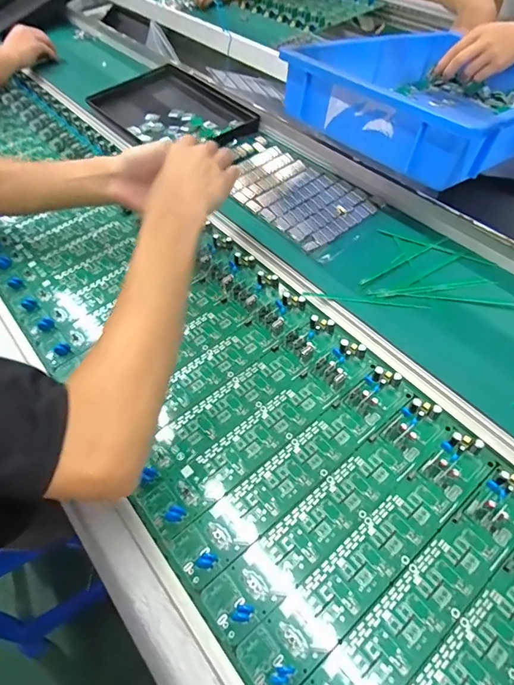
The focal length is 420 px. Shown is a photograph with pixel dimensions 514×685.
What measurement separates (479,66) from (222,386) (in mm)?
666

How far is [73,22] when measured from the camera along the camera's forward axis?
1.104m

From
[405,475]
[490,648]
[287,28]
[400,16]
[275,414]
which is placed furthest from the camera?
[400,16]

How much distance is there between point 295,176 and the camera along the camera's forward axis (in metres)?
0.649

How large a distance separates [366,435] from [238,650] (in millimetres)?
211

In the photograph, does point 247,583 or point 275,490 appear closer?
point 247,583

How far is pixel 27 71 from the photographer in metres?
0.930

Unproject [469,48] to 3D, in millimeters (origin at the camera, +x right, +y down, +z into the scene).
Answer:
(335, -464, 665)

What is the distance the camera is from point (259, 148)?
0.700m

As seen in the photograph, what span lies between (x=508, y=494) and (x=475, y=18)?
0.840 meters

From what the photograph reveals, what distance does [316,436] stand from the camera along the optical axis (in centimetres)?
42.0

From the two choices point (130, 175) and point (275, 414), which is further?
point (130, 175)

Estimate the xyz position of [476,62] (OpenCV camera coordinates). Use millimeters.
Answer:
(350, -448, 674)

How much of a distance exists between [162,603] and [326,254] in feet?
1.393

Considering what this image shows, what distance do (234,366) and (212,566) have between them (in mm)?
201

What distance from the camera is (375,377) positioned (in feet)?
1.469

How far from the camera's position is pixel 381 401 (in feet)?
1.429

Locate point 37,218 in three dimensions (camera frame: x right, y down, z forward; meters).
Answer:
(-0.338, -0.191, 0.648)

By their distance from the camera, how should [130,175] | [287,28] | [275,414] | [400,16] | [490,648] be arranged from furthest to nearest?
[400,16] > [287,28] > [130,175] > [275,414] > [490,648]

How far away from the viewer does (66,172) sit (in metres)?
0.497

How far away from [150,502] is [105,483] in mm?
117

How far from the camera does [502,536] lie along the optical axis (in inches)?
14.16
